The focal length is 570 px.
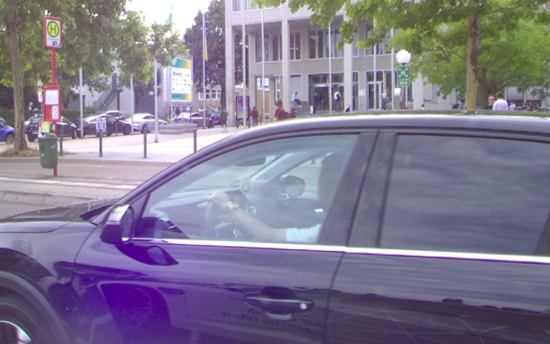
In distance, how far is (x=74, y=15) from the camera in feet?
52.4

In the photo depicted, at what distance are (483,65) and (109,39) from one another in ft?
33.9

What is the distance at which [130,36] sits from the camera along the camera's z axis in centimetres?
1690

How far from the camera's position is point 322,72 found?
5497 cm

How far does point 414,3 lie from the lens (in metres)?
14.8

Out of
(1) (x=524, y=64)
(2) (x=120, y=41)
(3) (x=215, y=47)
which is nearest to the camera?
(1) (x=524, y=64)

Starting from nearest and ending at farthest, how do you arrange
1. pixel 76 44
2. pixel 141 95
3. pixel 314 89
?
1. pixel 76 44
2. pixel 314 89
3. pixel 141 95

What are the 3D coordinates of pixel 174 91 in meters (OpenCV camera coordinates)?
(-7.02, -5.42, 38.80)

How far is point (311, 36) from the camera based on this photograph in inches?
2453

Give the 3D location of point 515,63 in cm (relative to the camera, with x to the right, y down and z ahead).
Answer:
(477, -216, 1244)

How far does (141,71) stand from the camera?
19.9 m

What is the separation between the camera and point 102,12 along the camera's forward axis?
16901 millimetres

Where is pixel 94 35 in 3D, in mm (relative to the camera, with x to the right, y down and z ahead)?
(-5407, -3941, 16193)

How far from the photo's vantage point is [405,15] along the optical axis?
1490cm

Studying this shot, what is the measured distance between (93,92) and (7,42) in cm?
3994

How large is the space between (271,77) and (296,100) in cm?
1080

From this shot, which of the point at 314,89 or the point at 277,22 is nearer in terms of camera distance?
the point at 277,22

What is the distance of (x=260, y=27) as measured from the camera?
53.3m

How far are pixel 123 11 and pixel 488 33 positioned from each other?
10982 mm

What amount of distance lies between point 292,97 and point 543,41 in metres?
35.4

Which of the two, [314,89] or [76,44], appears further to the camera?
[314,89]

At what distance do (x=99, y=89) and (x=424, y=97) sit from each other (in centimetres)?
4003

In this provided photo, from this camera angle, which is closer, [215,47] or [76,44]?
[76,44]
